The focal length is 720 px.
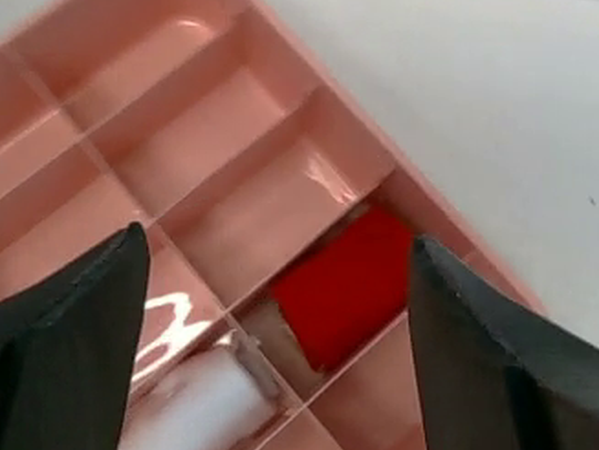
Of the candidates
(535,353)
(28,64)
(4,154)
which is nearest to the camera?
(535,353)

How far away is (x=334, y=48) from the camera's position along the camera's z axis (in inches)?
18.21

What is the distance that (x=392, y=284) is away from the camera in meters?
0.380

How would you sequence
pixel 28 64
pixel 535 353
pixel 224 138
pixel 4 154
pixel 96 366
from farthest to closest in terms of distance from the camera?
pixel 224 138
pixel 4 154
pixel 28 64
pixel 96 366
pixel 535 353

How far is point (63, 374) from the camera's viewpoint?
0.102 meters

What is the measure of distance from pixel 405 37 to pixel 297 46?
122 mm

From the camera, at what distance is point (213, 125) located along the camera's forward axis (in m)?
0.447

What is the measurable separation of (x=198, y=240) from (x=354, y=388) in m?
0.125

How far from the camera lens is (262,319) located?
0.410 m

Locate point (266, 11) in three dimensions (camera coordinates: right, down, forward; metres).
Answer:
(-0.018, -0.114, 0.376)

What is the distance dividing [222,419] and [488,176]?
22.1 centimetres

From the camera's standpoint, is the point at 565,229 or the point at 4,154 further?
the point at 565,229

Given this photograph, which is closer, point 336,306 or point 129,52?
point 336,306

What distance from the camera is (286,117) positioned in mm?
396

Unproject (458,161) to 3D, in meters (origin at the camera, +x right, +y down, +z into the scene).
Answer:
(0.101, -0.040, 0.452)

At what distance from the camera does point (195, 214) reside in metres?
0.419

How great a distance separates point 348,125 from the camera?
1.254 ft

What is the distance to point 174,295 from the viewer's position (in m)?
0.397

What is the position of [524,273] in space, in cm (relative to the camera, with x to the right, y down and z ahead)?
(13.8, 2.9, 44.1)

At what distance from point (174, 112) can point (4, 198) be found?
0.374ft

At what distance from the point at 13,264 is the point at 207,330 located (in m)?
0.129

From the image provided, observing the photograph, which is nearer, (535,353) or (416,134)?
(535,353)

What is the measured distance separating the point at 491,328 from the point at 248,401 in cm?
28.2
